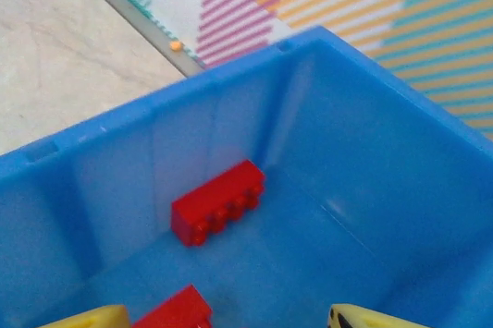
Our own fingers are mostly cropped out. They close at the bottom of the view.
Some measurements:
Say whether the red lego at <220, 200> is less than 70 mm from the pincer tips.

No

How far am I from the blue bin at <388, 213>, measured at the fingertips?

About 160 mm

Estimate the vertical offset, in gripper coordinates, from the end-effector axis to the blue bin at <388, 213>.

38 mm down

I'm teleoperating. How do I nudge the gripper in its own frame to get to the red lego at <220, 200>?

4 mm left, 35 mm down, 132 mm forward

